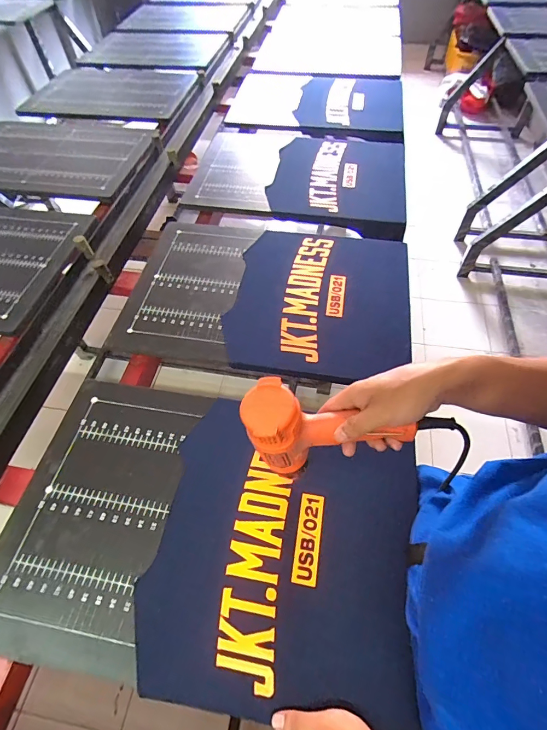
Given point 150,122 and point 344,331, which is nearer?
point 344,331

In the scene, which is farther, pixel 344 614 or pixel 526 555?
pixel 344 614

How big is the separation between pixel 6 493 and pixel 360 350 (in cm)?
67.1

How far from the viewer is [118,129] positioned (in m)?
1.284

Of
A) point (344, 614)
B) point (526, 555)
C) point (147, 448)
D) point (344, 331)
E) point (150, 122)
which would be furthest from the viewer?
point (150, 122)

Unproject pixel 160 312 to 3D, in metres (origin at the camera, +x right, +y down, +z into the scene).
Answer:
(-0.242, -0.113, 0.774)

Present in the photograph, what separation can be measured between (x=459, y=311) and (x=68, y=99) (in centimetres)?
211.6

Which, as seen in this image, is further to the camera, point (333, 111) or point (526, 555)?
point (333, 111)

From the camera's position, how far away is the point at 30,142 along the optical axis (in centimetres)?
126.5

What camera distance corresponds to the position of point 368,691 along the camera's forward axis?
42.8 cm

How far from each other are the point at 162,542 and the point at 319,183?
98.5cm

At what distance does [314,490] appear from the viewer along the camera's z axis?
22.21 inches

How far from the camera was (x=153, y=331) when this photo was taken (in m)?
0.747

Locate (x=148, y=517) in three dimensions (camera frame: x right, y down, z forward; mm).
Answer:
(-187, 228, 541)

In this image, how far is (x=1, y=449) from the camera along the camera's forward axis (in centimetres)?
62.3

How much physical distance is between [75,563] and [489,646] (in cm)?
50.6

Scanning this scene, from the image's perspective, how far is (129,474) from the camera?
1.902ft

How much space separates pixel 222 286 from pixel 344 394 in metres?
0.508

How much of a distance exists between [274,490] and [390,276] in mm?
543

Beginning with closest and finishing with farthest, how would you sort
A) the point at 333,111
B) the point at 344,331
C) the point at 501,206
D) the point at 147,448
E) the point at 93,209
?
1. the point at 147,448
2. the point at 344,331
3. the point at 93,209
4. the point at 333,111
5. the point at 501,206

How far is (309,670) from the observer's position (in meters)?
0.442

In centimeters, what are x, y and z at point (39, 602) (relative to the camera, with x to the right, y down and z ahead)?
(-31.6, 32.0, 48.7)

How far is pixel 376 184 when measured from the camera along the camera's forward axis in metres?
1.049
